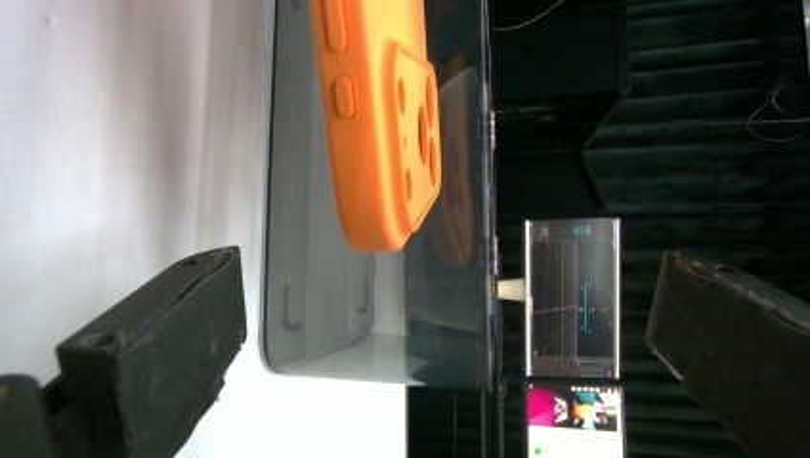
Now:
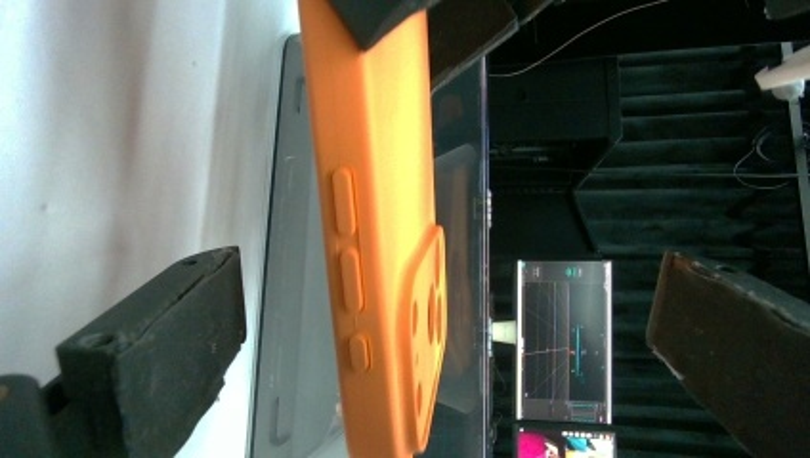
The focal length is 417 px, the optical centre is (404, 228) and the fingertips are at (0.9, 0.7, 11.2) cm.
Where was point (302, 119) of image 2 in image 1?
[301, 13]
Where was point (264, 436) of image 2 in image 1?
[277, 318]
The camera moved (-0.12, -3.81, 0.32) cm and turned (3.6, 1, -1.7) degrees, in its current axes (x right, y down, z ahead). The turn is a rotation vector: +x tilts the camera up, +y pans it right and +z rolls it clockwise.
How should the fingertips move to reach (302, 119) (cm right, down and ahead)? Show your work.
Same point in image 1: (301, 13)
Lens distortion: small
With the camera's turn undone = (301, 13) rotated by (-3.6, -1, 1.7) degrees = (302, 41)
Shift in y = 41 - 119 = -78 px
Pixels from centre = 41 - 228 = -187 px
Depth = (focal length * move down - pixels from centre * move ahead) / shift = (417 * (-3.81) - (-187) * 0.32) / (-78) = (-1588.77 - (-59.84)) / (-78) = -1528.93 / (-78) = 19.6 cm
Right of the camera = (x - centre x) * depth / focal length = (302 - 404) * 19.6 / 417 = -4.8 cm
Down from the camera = (y - centre y) * depth / focal length = (119 - 228) * 19.6 / 417 = -5.1 cm
Offset = (right, down, depth) - fingertips = (-4.8, -5.1, 19.6) - (0.9, 0.7, 11.2) = (-5.7, -5.8, 8.4) cm
Would closing now pinch that exact spot? no
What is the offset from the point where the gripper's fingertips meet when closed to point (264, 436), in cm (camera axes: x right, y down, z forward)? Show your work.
Same point in image 1: (277, 318)
Lens distortion: small
With the camera's turn undone = (277, 318) rotated by (-3.6, -1, 1.7) degrees = (264, 342)
Shift in y = 342 - 436 = -94 px
Pixels from centre = 342 - 228 = 114 px
Depth = (focal length * move down - pixels from centre * move ahead) / shift = (417 * (-3.81) - 114 * 0.32) / (-94) = (-1588.77 - 36.48) / (-94) = -1625.25 / (-94) = 17.3 cm
Right of the camera = (x - centre x) * depth / focal length = (264 - 404) * 17.3 / 417 = -5.8 cm
Down from the camera = (y - centre y) * depth / focal length = (436 - 228) * 17.3 / 417 = 8.6 cm
Offset = (right, down, depth) - fingertips = (-5.8, 8.6, 17.3) - (0.9, 0.7, 11.2) = (-6.7, 7.9, 6.1) cm
Would closing now pinch that exact spot? no
